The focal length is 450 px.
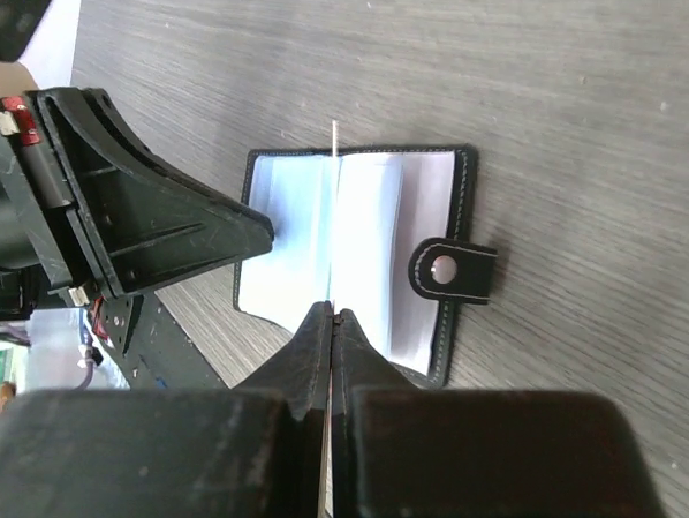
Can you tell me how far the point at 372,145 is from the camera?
0.728 ft

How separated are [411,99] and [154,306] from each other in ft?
0.97

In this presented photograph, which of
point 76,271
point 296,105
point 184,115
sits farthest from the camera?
point 184,115

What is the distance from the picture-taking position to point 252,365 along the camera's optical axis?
0.29m

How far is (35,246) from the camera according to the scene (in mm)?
203

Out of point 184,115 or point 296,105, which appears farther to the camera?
point 184,115

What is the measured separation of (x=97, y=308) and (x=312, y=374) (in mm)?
463

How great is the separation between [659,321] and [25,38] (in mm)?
297

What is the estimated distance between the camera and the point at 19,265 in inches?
8.79

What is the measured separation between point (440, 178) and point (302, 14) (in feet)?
0.47

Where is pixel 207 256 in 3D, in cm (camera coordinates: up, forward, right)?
(0.1, 23.7, -7.2)

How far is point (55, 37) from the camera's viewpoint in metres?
0.59

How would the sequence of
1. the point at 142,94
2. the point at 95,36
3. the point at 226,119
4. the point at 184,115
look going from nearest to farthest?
the point at 226,119 → the point at 184,115 → the point at 142,94 → the point at 95,36

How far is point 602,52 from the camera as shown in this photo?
0.15m

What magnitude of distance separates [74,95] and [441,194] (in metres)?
0.17

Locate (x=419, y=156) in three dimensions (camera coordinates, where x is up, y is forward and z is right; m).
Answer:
(0.044, 0.195, 0.032)

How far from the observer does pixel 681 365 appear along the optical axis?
0.14m

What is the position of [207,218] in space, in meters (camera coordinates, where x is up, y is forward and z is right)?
(0.021, 0.229, -0.070)

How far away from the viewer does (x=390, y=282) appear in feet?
0.68

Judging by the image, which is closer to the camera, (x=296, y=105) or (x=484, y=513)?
(x=484, y=513)

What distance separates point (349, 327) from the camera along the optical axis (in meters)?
0.12

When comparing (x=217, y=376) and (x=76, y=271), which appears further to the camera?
(x=217, y=376)

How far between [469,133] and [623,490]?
173 millimetres
